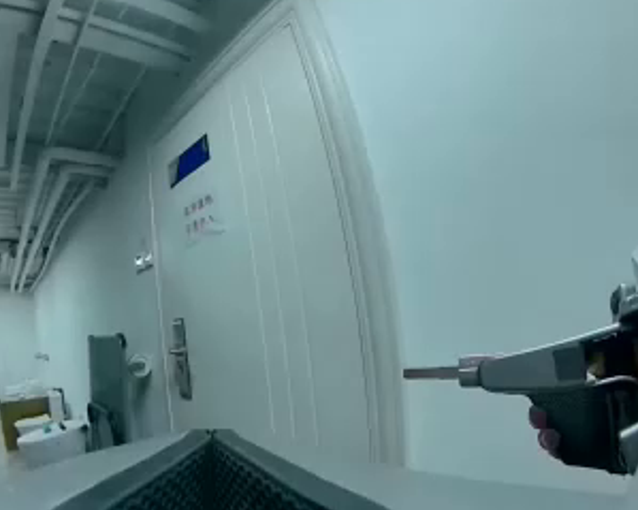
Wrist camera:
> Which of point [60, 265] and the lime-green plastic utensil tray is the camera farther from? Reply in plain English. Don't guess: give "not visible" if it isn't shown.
not visible
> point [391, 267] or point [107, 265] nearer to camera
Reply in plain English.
Point [391, 267] is nearer.
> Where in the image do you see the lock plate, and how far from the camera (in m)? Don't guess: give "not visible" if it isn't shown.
[182, 361], 1.17 m
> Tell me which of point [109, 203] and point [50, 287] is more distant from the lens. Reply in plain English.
It's point [50, 287].
